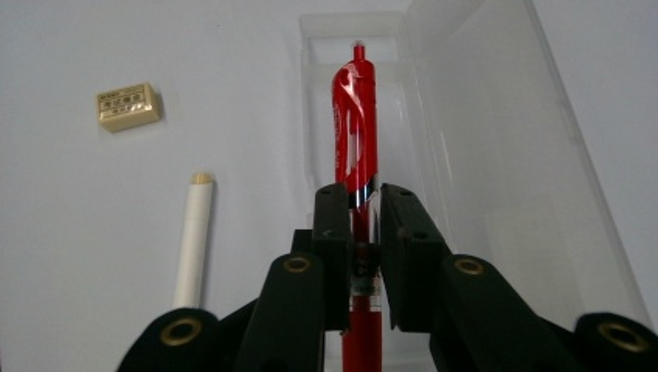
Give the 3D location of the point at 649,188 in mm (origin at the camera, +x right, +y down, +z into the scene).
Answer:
(196, 2, 205)

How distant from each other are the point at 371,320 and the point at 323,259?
0.024 meters

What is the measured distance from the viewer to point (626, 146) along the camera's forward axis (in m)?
0.215

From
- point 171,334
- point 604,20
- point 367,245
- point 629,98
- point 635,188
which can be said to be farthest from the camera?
point 604,20

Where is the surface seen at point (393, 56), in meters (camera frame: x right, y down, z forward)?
(0.045, -0.090, 0.235)

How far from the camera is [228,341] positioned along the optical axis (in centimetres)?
6.1

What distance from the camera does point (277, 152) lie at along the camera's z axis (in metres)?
0.210

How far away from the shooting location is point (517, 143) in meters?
0.215

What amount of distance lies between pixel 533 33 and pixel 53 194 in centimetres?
34.0

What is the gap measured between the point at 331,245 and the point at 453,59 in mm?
214

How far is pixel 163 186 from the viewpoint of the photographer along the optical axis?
0.201 m

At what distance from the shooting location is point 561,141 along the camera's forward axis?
0.216m

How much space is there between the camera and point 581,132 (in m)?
0.218

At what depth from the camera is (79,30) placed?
0.241 m

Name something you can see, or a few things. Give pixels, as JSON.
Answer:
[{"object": "clear case", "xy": [480, 155]}]

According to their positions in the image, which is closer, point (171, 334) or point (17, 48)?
point (171, 334)

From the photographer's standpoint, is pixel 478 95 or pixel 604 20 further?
pixel 604 20

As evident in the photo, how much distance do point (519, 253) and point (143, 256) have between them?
0.621ft
